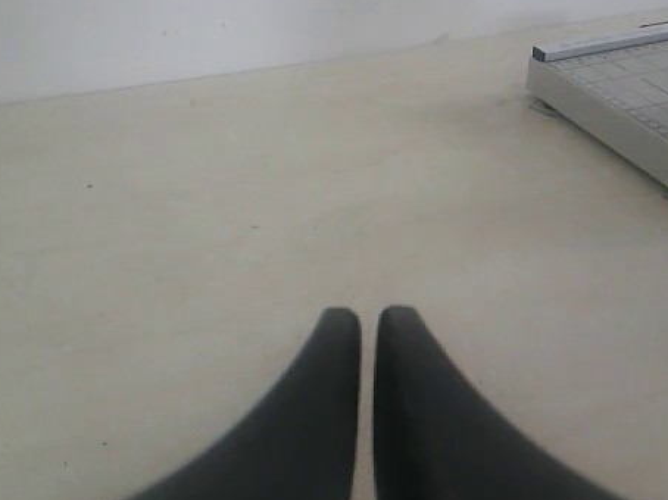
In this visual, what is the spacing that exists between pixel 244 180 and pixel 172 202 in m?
0.054

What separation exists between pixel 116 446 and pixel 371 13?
1.602 ft

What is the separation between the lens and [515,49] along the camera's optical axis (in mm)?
701

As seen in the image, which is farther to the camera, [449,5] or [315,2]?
[449,5]

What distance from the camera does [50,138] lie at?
573 mm

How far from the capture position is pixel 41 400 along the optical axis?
36.2cm

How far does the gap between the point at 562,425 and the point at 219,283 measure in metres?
0.206

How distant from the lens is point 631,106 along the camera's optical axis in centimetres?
51.3

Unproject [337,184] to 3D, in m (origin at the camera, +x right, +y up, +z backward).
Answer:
(0.003, 0.047, -0.510)

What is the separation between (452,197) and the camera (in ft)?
1.613

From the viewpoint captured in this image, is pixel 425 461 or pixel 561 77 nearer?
pixel 425 461

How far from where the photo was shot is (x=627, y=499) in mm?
307

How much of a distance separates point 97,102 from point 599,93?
42.2 centimetres

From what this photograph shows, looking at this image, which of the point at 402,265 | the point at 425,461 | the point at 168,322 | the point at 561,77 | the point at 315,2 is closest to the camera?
the point at 425,461

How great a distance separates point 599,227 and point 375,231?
147 millimetres

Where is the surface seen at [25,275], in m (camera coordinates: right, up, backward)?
(-0.183, -0.015, -0.438)

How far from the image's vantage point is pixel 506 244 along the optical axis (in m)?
0.447

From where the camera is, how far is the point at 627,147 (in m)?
0.507

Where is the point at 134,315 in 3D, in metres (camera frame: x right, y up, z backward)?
(-0.111, -0.036, -0.408)

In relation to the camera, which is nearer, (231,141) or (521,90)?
(231,141)

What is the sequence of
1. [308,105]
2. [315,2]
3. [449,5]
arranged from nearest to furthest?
[308,105] → [315,2] → [449,5]

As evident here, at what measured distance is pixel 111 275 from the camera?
436 mm

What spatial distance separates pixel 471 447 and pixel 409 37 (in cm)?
68.2
